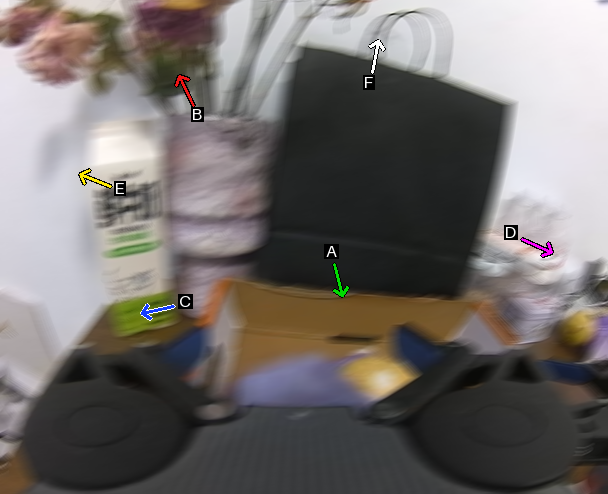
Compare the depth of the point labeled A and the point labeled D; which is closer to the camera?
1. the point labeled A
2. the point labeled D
1.
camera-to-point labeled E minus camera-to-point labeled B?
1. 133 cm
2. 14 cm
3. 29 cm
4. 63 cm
2.
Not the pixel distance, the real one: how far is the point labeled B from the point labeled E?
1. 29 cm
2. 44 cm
1.
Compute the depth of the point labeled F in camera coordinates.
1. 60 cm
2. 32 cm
2.
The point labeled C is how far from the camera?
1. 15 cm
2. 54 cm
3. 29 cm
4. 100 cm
3.
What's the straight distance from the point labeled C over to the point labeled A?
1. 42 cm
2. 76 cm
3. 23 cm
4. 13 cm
3.
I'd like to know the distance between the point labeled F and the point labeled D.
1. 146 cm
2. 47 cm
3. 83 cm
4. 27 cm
2.
